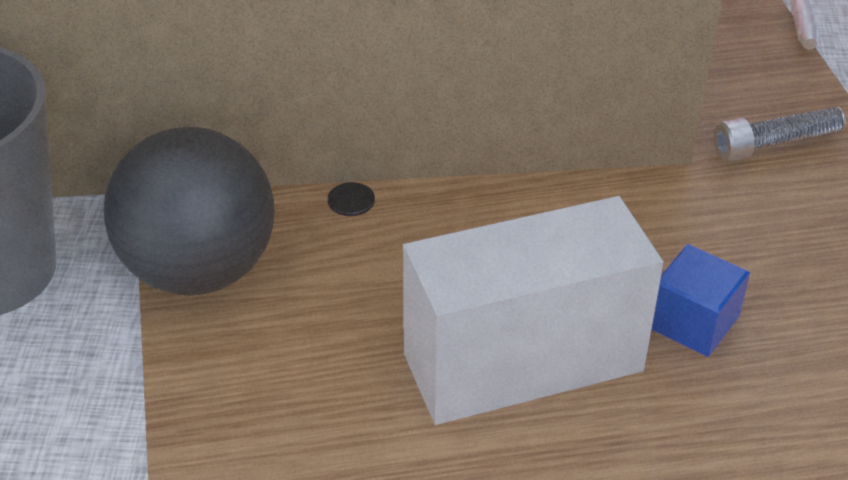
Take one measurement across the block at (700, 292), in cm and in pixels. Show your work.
True size ~ 3.6 cm
Edge pixels: (678, 342), (717, 257)
Apparent size = sqrt((717 - 678)**2 + (342 - 257)**2) = 94 px
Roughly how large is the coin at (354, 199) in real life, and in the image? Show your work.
True size ~ 2.1 cm
Edge pixels: (327, 199), (374, 199)
Apparent size = 374 - 327 = 47 px
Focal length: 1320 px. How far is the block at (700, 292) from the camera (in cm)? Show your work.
Depth = focal length * true size / apparent size = 1320 * 3.6 / 94 = 50.6 cm
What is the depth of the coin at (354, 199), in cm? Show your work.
Depth = focal length * true size / apparent size = 1320 * 2.1 / 47 = 59.0 cm
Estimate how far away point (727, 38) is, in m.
0.672
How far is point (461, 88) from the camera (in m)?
0.558
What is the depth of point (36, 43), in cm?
52.5
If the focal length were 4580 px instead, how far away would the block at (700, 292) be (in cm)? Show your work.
Depth = focal length * true size / apparent size = 4580 * 3.6 / 94 = 175.4 cm
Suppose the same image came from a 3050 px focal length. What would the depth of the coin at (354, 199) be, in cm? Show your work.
Depth = focal length * true size / apparent size = 3050 * 2.1 / 47 = 136.3 cm
